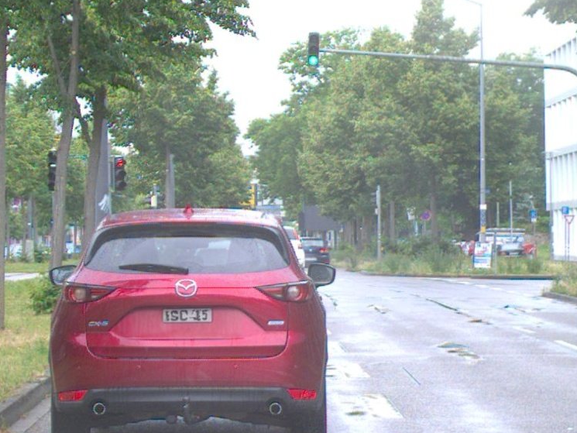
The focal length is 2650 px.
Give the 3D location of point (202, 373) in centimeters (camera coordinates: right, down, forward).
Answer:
(-53, 97, 1644)

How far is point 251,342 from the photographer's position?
16.6 metres

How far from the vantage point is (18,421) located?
19383 millimetres

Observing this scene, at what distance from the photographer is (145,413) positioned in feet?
54.4

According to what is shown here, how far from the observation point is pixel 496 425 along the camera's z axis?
67.3ft

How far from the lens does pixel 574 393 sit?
80.2 feet

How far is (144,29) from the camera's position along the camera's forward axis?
52282 mm

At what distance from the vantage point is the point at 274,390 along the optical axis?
16482 mm

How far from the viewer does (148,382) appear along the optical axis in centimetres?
1650

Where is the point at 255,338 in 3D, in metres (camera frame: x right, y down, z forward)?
(-0.21, 0.76, 16.54)

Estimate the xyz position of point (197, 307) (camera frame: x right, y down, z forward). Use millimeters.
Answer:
(-569, 559, 16508)

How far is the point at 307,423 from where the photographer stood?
17074 mm
